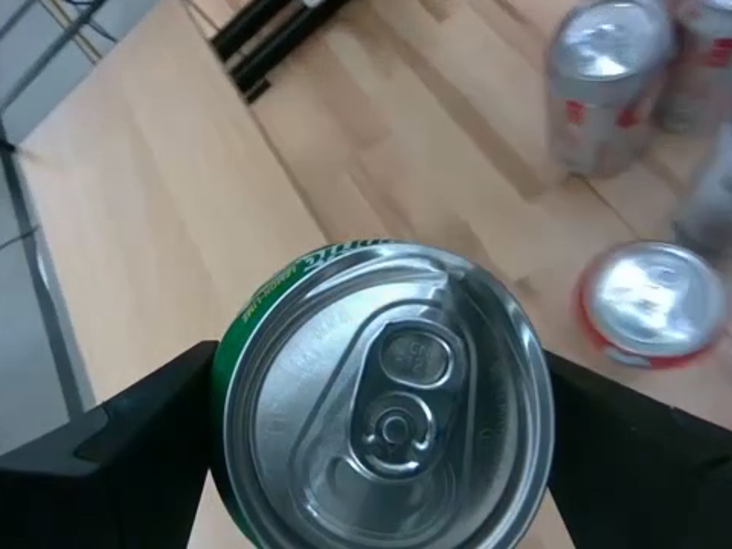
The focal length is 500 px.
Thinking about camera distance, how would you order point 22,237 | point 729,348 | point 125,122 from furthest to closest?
point 22,237
point 125,122
point 729,348

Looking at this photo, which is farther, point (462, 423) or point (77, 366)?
point (77, 366)

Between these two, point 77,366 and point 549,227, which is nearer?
point 549,227

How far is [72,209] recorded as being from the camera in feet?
1.198

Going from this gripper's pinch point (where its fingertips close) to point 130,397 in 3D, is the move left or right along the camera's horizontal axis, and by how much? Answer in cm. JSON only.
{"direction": "left", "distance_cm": 3.8}

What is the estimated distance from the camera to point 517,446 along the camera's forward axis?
0.265ft

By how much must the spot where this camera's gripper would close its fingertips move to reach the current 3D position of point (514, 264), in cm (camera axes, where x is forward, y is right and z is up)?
(27.6, 11.1, 2.8)

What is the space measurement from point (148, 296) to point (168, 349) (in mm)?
42

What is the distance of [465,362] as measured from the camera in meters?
0.080

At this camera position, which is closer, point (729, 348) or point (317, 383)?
point (317, 383)

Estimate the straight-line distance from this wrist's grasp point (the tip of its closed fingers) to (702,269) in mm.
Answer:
199

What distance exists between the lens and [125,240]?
338 mm

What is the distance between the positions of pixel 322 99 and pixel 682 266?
348 millimetres

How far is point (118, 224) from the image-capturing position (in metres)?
0.344

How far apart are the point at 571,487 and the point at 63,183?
0.416 m

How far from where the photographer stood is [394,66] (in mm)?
459

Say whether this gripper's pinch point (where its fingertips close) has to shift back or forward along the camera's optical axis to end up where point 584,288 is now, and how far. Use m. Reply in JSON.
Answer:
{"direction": "forward", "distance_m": 0.148}

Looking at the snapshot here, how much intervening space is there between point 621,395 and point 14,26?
3000 millimetres

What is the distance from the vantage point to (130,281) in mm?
328

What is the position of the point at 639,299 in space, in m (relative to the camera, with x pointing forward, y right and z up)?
(0.243, 0.129, -0.012)

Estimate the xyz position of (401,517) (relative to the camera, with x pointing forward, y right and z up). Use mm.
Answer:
(76, 5, -38)

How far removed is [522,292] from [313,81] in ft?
0.940

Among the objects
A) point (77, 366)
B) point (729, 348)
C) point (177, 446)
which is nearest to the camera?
point (177, 446)

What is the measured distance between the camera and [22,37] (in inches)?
85.83

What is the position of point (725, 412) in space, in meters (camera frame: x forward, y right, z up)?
(0.324, 0.223, -0.086)

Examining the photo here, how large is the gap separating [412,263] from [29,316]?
2.156m

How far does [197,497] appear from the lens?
0.086 metres
